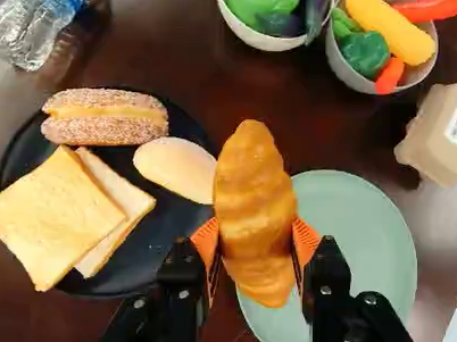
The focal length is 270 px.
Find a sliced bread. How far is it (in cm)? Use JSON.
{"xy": [50, 219], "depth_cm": 29.0}
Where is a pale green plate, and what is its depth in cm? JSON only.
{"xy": [373, 245], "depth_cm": 38.8}
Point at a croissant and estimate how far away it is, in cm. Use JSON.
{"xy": [254, 185], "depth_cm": 16.9}
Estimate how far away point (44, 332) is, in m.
0.306
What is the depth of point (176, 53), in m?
0.389
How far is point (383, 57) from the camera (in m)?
0.364
